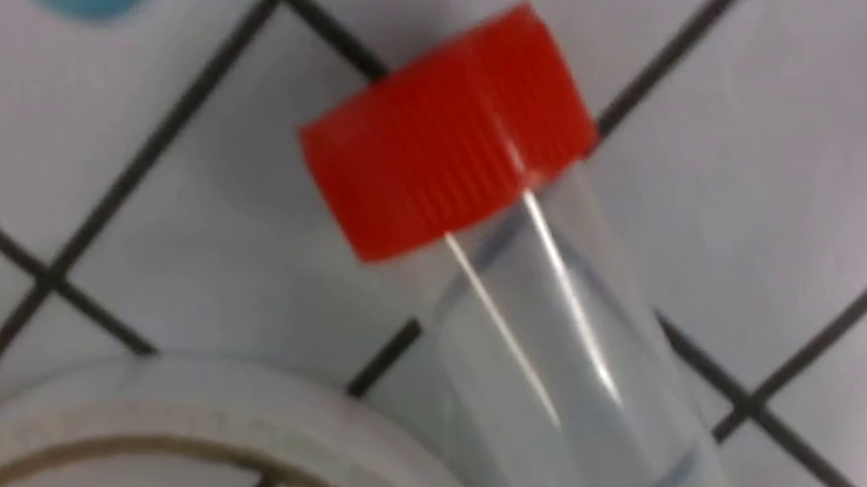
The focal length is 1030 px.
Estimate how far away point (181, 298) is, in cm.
13.2
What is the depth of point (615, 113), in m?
0.12
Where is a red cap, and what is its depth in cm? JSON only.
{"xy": [452, 131], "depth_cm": 9.7}
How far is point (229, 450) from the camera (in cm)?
12.0
